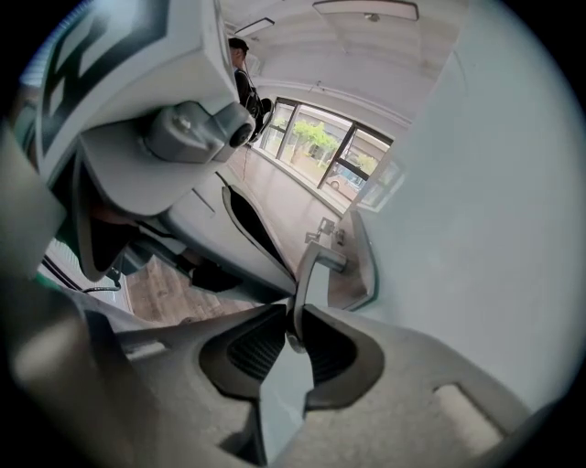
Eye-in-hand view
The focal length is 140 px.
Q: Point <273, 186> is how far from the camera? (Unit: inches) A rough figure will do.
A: roughly 101 inches
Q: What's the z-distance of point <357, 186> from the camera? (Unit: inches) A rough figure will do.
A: roughly 107 inches
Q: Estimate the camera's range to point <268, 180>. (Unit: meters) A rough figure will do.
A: roughly 2.66 meters
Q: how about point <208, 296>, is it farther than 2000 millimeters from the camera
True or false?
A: false
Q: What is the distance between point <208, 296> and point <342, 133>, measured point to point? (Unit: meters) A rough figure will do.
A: roughly 3.52 meters
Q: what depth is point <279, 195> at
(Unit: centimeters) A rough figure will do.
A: roughly 242 centimeters
